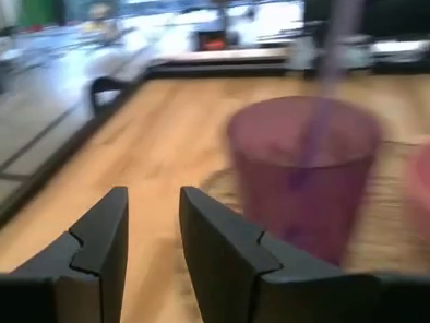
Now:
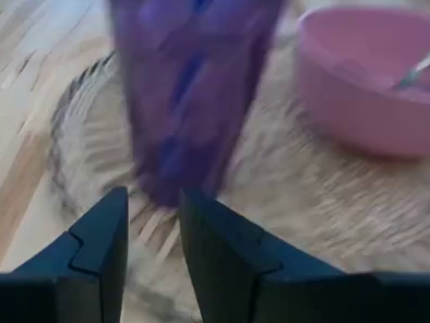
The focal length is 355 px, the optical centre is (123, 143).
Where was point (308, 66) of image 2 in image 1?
[415, 204]
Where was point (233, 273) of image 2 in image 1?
on the gripper
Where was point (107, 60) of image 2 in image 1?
[225, 171]
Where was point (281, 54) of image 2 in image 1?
[398, 167]
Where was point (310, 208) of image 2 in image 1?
out of view
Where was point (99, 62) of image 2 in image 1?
[218, 173]
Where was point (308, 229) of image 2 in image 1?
out of view
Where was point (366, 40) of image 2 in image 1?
out of view
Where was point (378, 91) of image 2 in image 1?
out of view
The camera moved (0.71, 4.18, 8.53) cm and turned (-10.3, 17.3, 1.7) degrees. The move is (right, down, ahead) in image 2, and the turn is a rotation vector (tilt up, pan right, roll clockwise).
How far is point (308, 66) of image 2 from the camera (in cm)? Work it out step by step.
Same point in image 1: (415, 204)
Lens distortion: too large to triangulate
Estimated depth ≈ 24.5 cm
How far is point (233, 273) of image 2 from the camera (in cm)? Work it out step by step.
Same point in image 1: it moves with the camera, so can't triangulate
Estimated depth ≈ 6.8 cm
